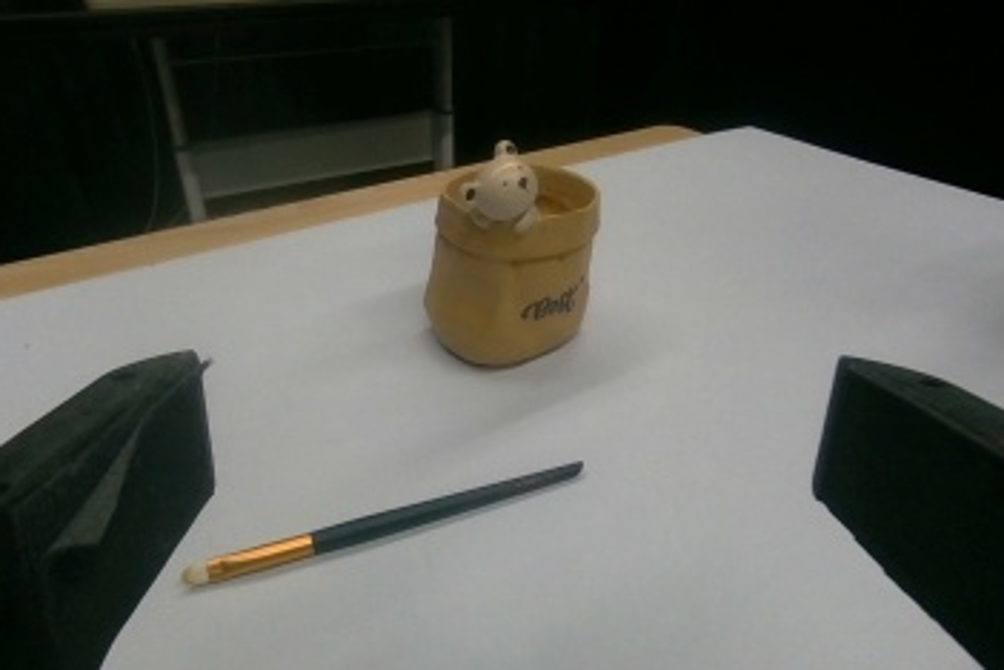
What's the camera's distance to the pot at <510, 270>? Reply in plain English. The camera is separated from the pot at <510, 270> by 27.6cm.
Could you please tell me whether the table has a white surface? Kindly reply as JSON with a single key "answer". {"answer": "yes"}
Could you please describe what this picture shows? A dark-handled brush lies on a white tabletop in front of a tan, sack-shaped container with a small animal figure peeking over its rim, with dark gripper jaws at either side.
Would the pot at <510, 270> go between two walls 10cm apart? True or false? True.
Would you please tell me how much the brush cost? Sorry, I can't tell its price.
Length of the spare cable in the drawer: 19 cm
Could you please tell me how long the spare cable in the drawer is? The spare cable in the drawer is 19 cm long.
